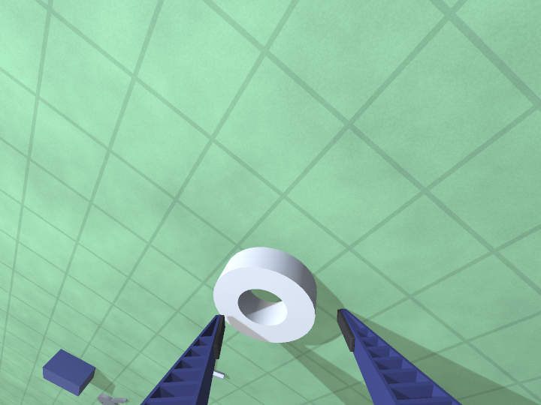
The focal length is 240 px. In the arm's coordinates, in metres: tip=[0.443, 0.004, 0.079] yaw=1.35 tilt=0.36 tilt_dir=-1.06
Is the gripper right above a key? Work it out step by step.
Key: at (110, 400)
Going straight down, the gripper lands at: (284, 301)
Offset right in the picture ≈ -0.235 m
Offset up in the picture ≈ -0.241 m
Picture right, in the arm's axes = (cos(yaw), sin(yaw)) = (cos(1.35), sin(1.35)) = (0.219, 0.976)
Picture up, in the arm's axes = (-sin(yaw), cos(yaw)) = (-0.976, 0.219)
Move = offset right · picture right + offset up · picture up = -0.235 · (0.219, 0.976) + (-0.241) · (-0.976, 0.219) = (0.184, -0.282) m
New position = tip + move = (0.443, 0.004) + (0.184, -0.282) = (0.627, -0.278) m
Distance to move = √(0.184² + (-0.282)²) = 0.337 m
Lined up (within 0.02 m)? 0.337 ≥ 0.02, so no
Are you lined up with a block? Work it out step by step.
Block: at (68, 372)
Going straight down, the gripper lands at: (284, 301)
Offset right in the picture ≈ -0.250 m
Offset up in the picture ≈ -0.160 m
Picture right, in the arm's axes = (cos(yaw), sin(yaw)) = (cos(1.35), sin(1.35)) = (0.219, 0.976)
Picture up, in the arm's axes = (-sin(yaw), cos(yaw)) = (-0.976, 0.219)
Move = offset right · picture right + offset up · picture up = -0.250 · (0.219, 0.976) + (-0.160) · (-0.976, 0.219) = (0.101, -0.279) m
New position = tip + move = (0.443, 0.004) + (0.101, -0.279) = (0.544, -0.275) m
Distance to move = √(0.101² + (-0.279)²) = 0.297 m
Lined up (within 0.02 m)? 0.297 ≥ 0.02, so no
